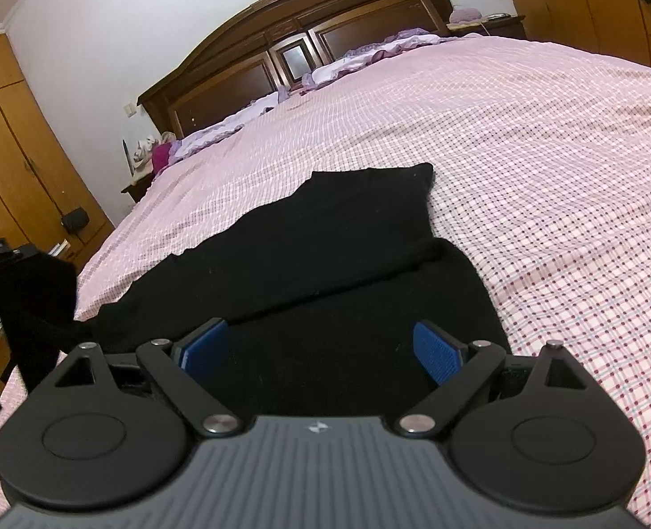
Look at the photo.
Between the black garment located at (330, 252) and the spot at pixel (234, 10), which is further from where the shot was taken? Answer: the spot at pixel (234, 10)
Say the depth of the pink checked bedspread located at (543, 153). Answer: 0.29 m
In the actual world, the pink checked bedspread located at (543, 153) is how far from the spot at pixel (234, 10)? Answer: 2.18 m
Does the spot at pixel (567, 275) or the spot at pixel (533, 11) sit farther from the camera? Answer: the spot at pixel (533, 11)
Camera distance of the dark wooden headboard located at (285, 51)? Answer: 1.73 m
What's the range from the camera to the spot at pixel (78, 82)? Answer: 1.79 m
